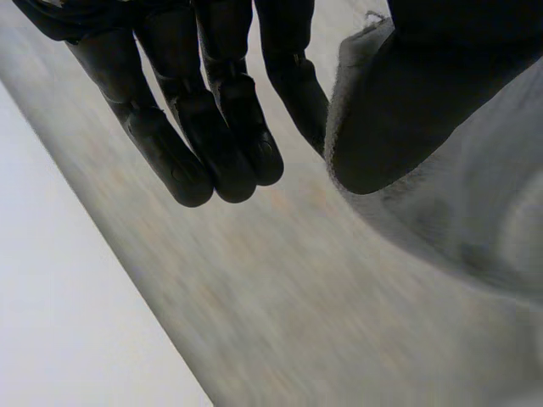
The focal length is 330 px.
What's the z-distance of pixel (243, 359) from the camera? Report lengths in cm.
Depth: 49.9 centimetres.
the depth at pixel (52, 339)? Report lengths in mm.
360 millimetres or so.
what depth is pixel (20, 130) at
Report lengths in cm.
The depth is 54.5 centimetres.
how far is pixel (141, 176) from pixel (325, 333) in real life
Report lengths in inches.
That's roughly 15.0 inches.
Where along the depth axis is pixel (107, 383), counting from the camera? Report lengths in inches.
It's roughly 14.7 inches from the lens.
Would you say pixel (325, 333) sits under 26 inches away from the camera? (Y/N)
Y
